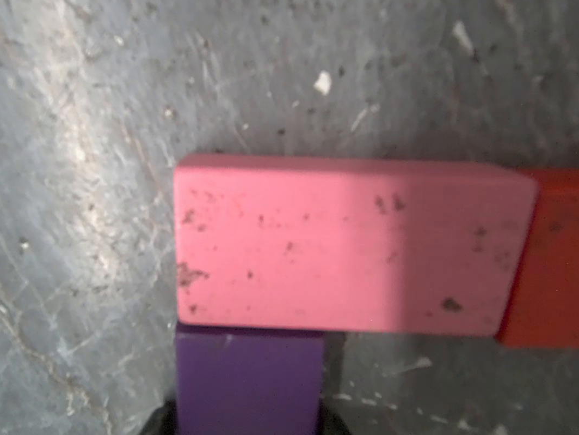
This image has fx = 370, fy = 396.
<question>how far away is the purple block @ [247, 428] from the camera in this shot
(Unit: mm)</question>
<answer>~78 millimetres</answer>
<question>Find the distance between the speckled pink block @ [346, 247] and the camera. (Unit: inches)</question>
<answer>~2.6 inches</answer>
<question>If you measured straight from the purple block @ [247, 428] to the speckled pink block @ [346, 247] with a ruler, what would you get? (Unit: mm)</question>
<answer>~43 millimetres</answer>
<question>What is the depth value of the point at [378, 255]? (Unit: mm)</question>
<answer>~67 millimetres</answer>
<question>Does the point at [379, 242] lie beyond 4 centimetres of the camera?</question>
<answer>yes</answer>
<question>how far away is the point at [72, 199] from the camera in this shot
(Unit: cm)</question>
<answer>~7.4 centimetres</answer>
